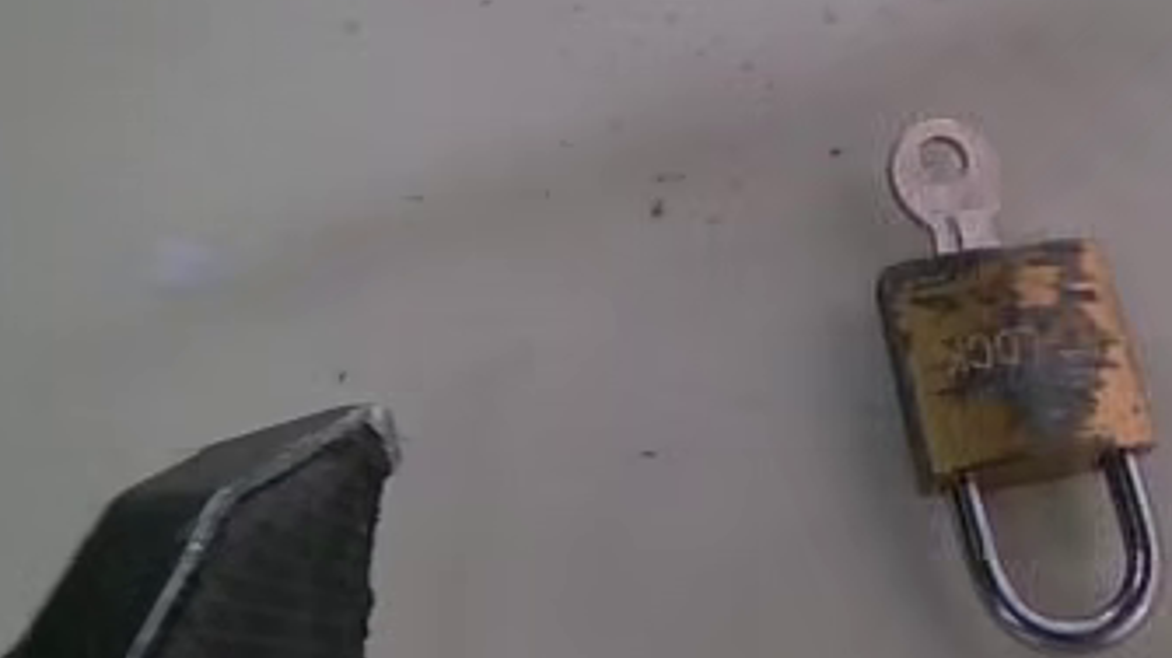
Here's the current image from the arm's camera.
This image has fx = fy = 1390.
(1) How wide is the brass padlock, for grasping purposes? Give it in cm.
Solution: 2.3 cm
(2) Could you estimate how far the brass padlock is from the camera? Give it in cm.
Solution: 13.8 cm
